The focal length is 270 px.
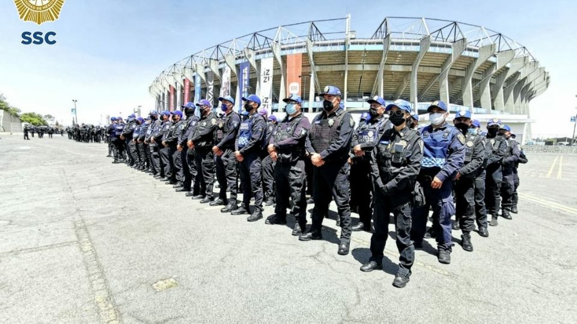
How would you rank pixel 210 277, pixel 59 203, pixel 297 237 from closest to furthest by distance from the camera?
pixel 210 277 < pixel 297 237 < pixel 59 203

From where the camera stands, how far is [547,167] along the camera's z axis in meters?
17.8

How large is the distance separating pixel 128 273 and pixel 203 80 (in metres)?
49.1

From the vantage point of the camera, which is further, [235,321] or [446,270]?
[446,270]

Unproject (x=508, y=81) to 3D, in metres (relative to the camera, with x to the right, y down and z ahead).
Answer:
(35.07, -12.81, 43.31)

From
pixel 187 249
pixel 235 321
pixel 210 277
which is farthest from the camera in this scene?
pixel 187 249

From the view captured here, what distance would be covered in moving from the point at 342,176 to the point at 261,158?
240 cm

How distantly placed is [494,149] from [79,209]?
315 inches

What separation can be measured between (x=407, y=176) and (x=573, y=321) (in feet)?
5.81

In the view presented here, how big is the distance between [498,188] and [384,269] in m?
3.98

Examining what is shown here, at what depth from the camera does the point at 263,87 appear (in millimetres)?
34156

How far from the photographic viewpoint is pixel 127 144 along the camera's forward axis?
38.7 ft

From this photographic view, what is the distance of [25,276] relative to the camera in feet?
8.65

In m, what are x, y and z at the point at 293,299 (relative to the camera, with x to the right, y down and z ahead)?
(0.04, 1.24, 2.43)

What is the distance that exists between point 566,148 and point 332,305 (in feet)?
164

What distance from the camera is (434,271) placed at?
317 cm

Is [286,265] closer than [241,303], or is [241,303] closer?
[241,303]

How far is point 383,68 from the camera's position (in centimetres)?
3262

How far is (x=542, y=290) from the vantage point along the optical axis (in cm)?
279

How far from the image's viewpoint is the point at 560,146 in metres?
38.1

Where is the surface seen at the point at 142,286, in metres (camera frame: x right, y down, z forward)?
(-1.38, 1.18, 2.56)

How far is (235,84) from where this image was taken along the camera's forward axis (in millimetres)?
46469

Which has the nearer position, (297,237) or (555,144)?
(297,237)
